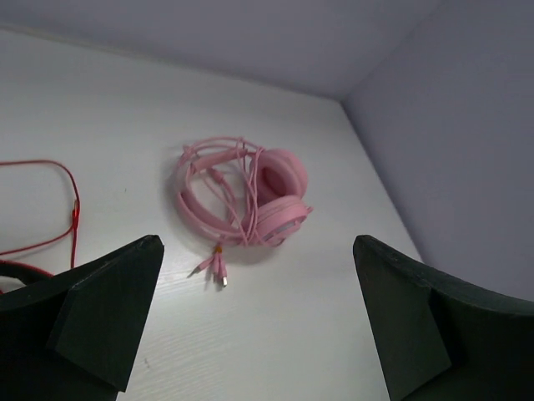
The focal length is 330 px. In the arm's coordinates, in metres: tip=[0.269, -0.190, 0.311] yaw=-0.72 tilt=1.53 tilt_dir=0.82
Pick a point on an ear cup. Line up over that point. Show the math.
Ear cup: pixel (280, 217)
Where the gripper would land: (119, 359)
Offset right in the image ≈ 0.153 m
Offset up in the image ≈ 0.185 m
Image right, in the arm's axes = (cos(yaw), sin(yaw)) = (cos(-0.72), sin(-0.72)) = (0.752, -0.659)
Image up, in the arm's axes = (-sin(yaw), cos(yaw)) = (0.659, 0.752)
Move = offset right × image right + offset up × image up = 0.153 × (0.752, -0.659) + 0.185 × (0.659, 0.752) = (0.237, 0.038) m
Goal = tip + move = (0.269, -0.190) + (0.237, 0.038) = (0.506, -0.152) m
Length of the move = √(0.237² + 0.038²) = 0.240 m
Already lined up (within 0.02 m)? 0.240 ≥ 0.02, so no
